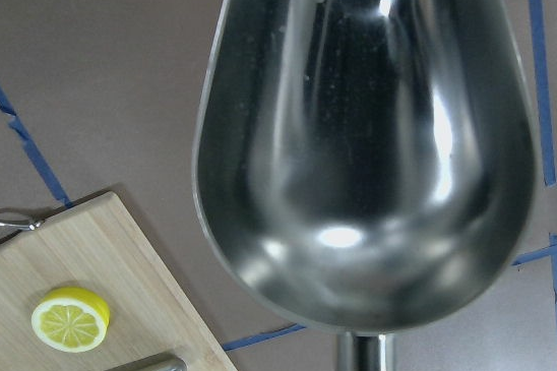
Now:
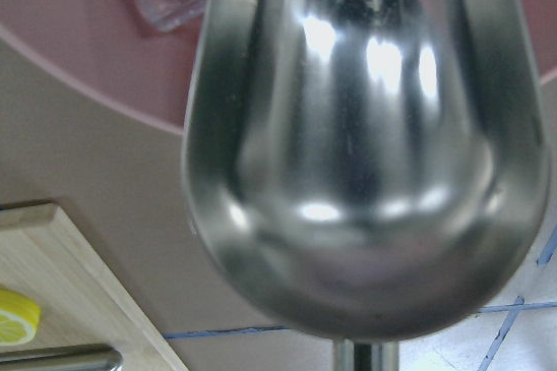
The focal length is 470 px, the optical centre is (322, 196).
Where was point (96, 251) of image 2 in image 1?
[149, 241]
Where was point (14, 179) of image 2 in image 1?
[81, 171]
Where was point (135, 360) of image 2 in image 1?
out of view
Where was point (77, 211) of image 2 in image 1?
[129, 197]
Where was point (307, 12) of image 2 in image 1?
out of view
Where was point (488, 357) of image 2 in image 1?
out of view
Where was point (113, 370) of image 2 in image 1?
out of view
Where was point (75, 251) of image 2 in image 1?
[130, 232]
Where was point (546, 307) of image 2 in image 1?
out of view
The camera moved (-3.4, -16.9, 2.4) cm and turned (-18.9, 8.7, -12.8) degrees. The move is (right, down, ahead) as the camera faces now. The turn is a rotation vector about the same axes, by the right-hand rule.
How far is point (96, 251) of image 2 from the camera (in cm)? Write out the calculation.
Same point in image 1: (149, 241)
Lens distortion: small
With the camera's turn undone = (149, 241) rotated by (18.9, -8.7, 12.8) degrees = (66, 29)
Parallax in y = 29 - 251 = -222 px
Pixels from centre = 29 - 196 = -167 px
Depth = (focal length * move down - pixels from centre * move ahead) / parallax = (470 * (-16.9) - (-167) * 2.4) / (-222) = (-7943 - (-400.8)) / (-222) = -7542.2 / (-222) = 34.0 cm
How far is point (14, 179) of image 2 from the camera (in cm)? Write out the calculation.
Same point in image 1: (81, 171)
Lens distortion: small
With the camera's turn undone = (81, 171) rotated by (18.9, -8.7, 12.8) degrees = (-16, -80)
Parallax in y = -80 - 179 = -259 px
Pixels from centre = -80 - 196 = -276 px
Depth = (focal length * move down - pixels from centre * move ahead) / parallax = (470 * (-16.9) - (-276) * 2.4) / (-259) = (-7943 - (-662.4)) / (-259) = -7280.6 / (-259) = 28.1 cm
